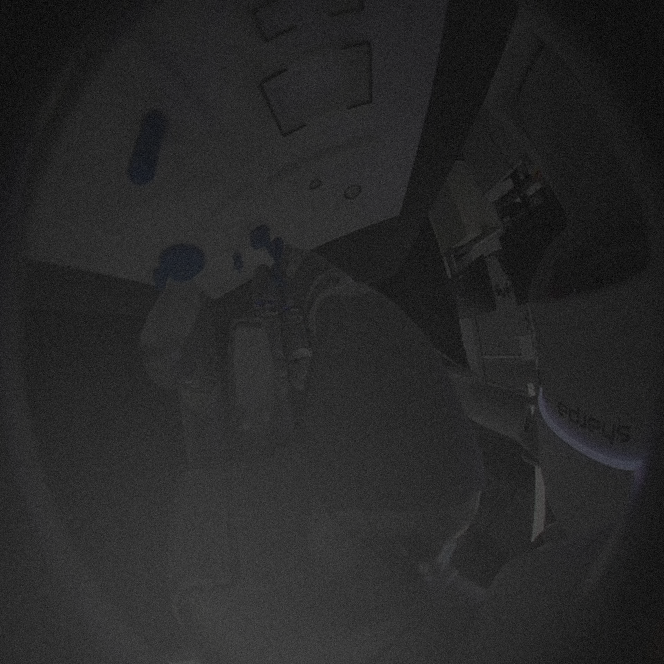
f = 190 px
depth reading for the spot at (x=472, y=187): 40.4 inches.
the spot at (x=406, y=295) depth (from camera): 51.9 inches.
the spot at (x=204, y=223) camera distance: 6.2 inches.
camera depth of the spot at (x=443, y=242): 52.1 inches.
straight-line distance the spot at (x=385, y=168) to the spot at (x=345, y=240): 5.8 inches.
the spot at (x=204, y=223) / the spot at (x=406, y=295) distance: 54.0 inches.
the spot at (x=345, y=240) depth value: 12.5 inches.
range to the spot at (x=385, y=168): 6.9 inches.
